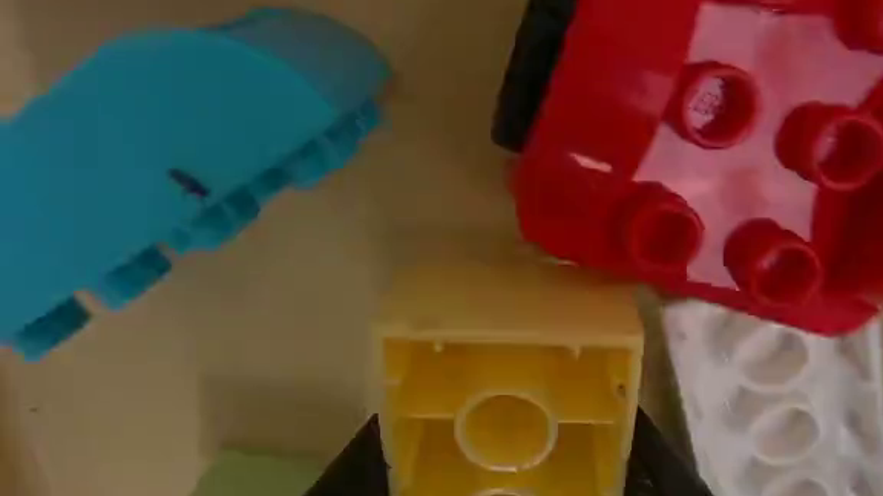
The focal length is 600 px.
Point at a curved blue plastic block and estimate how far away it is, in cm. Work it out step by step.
Position in the image: (155, 164)
Endpoints: (98, 50), (219, 245)
Span in pixels = √((219 - 98)² + (245 - 50)²) = 229 px
Physical span ≈ 2.6 cm
Depth = focal length × physical span / span in pixels = 600 × 2.6 / 229 = 6.8 cm
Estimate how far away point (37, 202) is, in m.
0.070
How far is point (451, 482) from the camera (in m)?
0.079
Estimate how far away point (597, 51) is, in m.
0.061
